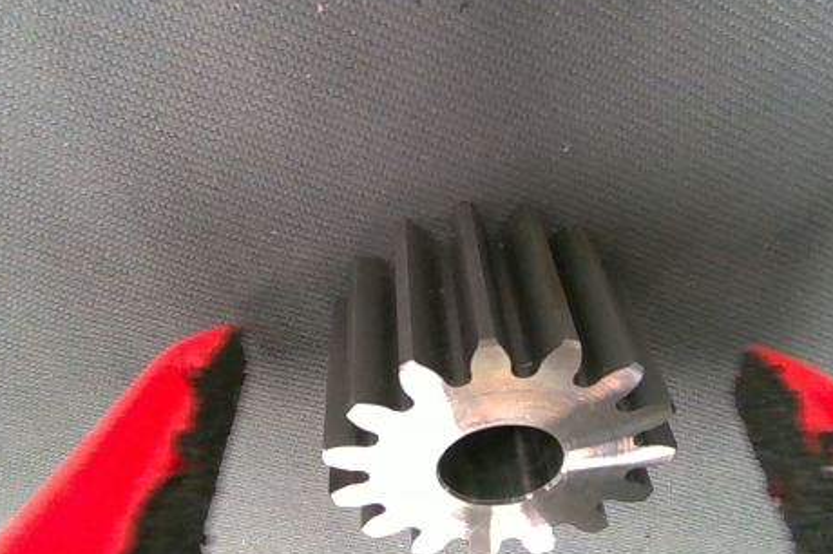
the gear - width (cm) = 3.9
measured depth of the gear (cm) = 7.6
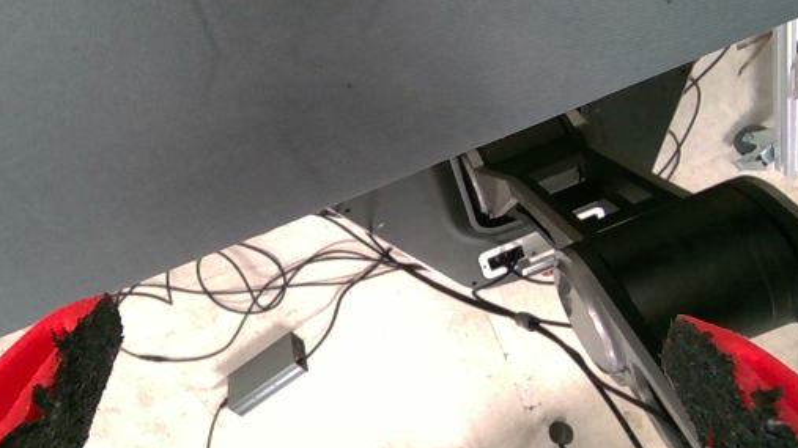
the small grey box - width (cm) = 9.5
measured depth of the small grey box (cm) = 142.5
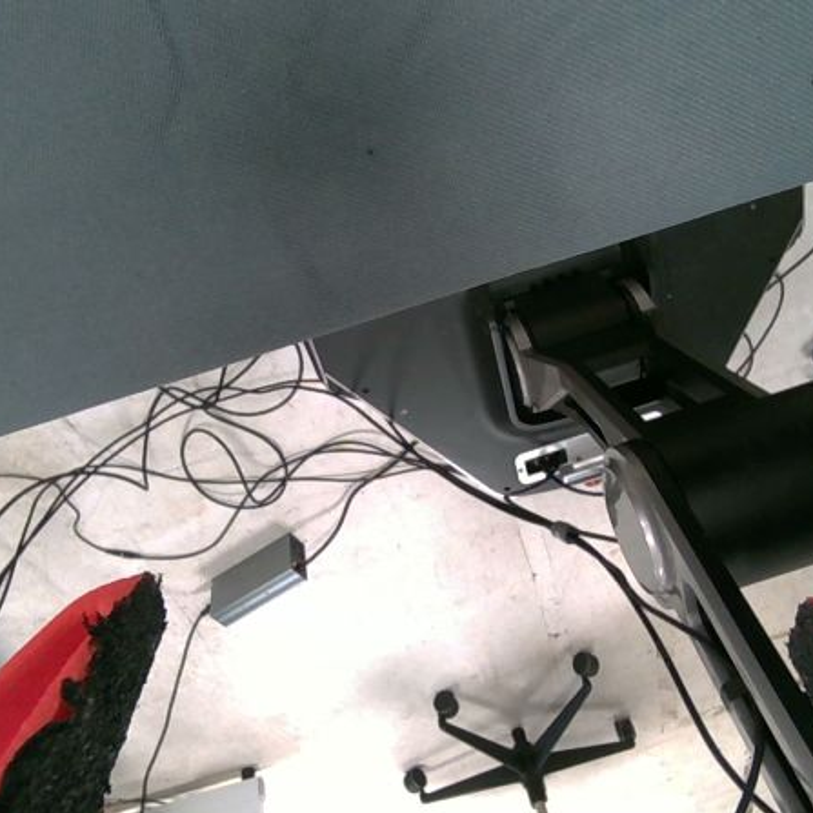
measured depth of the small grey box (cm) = 141.5
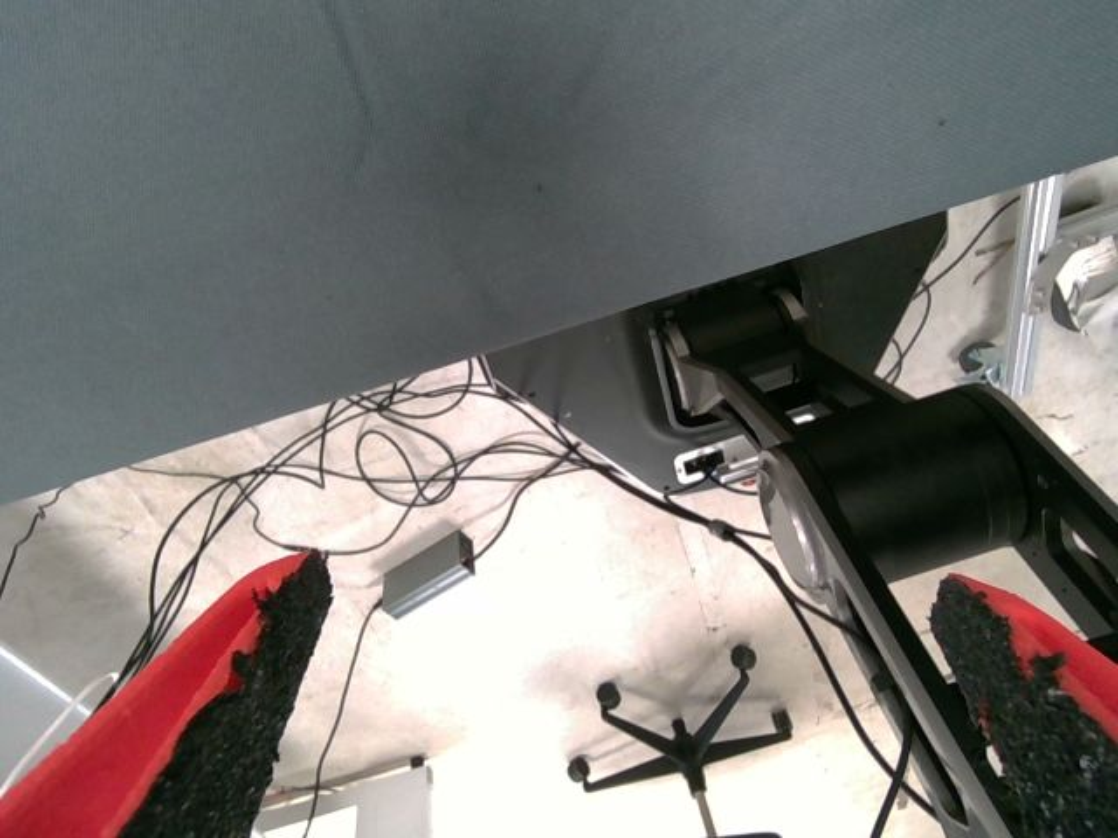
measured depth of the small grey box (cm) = 141.9
